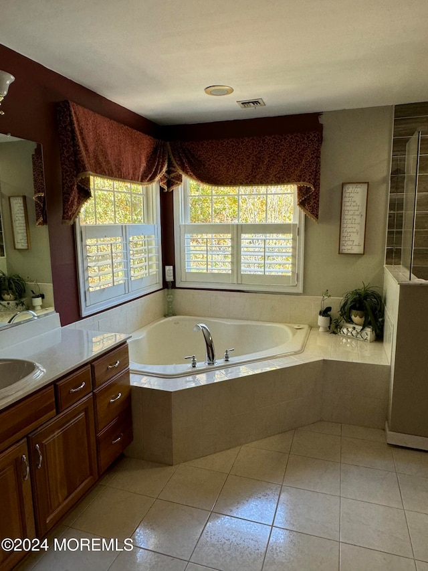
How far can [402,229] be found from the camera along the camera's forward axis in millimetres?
3184

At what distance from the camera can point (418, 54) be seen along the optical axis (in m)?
2.13

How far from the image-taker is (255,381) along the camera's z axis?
262cm

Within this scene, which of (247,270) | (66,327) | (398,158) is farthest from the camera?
(247,270)

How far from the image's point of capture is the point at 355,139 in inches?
129

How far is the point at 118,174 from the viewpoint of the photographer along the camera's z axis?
2936mm

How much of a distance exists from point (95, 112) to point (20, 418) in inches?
81.6

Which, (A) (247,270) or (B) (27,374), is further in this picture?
(A) (247,270)

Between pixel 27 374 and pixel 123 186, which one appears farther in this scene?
pixel 123 186

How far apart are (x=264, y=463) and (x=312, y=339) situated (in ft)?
3.91

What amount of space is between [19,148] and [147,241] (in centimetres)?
157

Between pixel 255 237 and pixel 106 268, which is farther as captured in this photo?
pixel 255 237

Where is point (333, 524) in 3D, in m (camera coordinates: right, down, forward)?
(0.59, 1.18, 1.93)

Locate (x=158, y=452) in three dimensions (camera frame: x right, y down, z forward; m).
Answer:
(-0.35, 1.04, 2.42)

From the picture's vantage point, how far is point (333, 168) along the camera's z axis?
336 centimetres

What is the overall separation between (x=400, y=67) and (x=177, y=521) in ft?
9.26

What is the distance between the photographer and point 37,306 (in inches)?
92.7

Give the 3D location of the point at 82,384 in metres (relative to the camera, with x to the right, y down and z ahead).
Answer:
(-0.66, 0.50, 1.95)

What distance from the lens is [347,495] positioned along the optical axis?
84.0 inches

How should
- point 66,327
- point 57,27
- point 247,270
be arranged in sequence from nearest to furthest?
point 57,27
point 66,327
point 247,270

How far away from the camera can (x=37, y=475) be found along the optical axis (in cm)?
167

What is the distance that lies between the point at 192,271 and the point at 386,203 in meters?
1.87

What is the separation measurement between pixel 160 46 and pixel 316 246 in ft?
6.97
